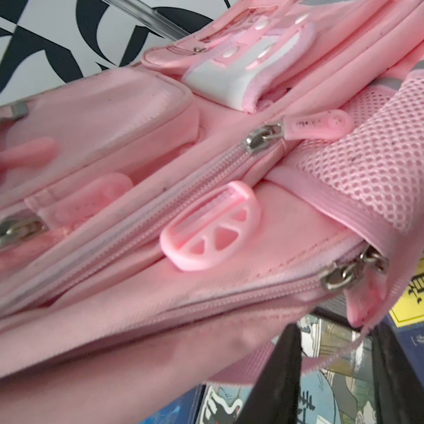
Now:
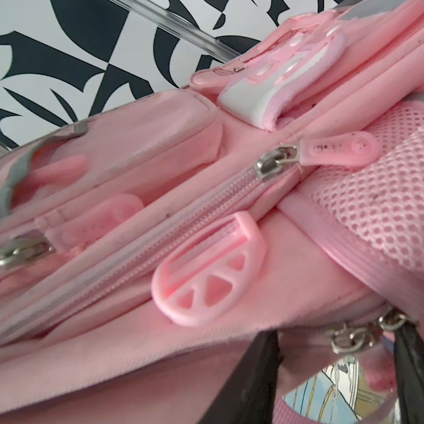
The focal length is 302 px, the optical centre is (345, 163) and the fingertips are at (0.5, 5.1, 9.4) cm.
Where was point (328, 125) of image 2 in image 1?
[307, 106]
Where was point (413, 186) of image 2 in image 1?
[384, 148]
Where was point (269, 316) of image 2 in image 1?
[270, 257]
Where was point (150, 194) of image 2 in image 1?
[138, 172]
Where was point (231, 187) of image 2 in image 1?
[223, 161]
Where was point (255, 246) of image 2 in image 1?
[253, 204]
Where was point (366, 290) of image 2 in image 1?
[349, 232]
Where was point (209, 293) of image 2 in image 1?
[218, 241]
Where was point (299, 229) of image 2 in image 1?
[288, 191]
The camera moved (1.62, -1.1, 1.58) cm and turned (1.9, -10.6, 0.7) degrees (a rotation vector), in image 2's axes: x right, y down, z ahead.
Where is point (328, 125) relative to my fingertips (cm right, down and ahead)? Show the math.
Same point in image 1: (307, 106)
Lens distortion: small
Corrected for the turn = (307, 106) rotated by (-1.9, 10.6, -0.7) degrees = (363, 117)
Shift in x = 363 - 328 = 35 px
Pixels from centre = 363 - 345 = 18 px
Depth = (focal length * move right - pixels from centre * move ahead) / shift = (302 * 1.62 - 18 * 1.58) / 35 = (489.24 - 28.44) / 35 = 460.8 / 35 = 13.2 cm
Right of the camera = (x - centre x) * depth / focal length = (328 - 345) * 13.2 / 302 = -0.7 cm
Down from the camera = (y - centre y) * depth / focal length = (125 - 163) * 13.2 / 302 = -1.7 cm
Offset = (right, down, depth) - fingertips = (-0.7, -1.7, 13.2) - (0.5, 5.1, 9.4) = (-1.2, -6.8, 3.8) cm
Between the fingers? no
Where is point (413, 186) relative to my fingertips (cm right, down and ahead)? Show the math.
Same point in image 1: (384, 148)
Lens distortion: small, but non-square pixels can throw off triangulation
Depth by eye: about 9.8 cm
Right of the camera = (x - centre x) * depth / focal length = (413 - 345) * 9.8 / 302 = 2.2 cm
Down from the camera = (y - centre y) * depth / focal length = (186 - 163) * 9.8 / 302 = 0.7 cm
Offset = (right, down, depth) - fingertips = (2.2, 0.7, 9.8) - (0.5, 5.1, 9.4) = (1.7, -4.4, 0.4) cm
Between the fingers? no
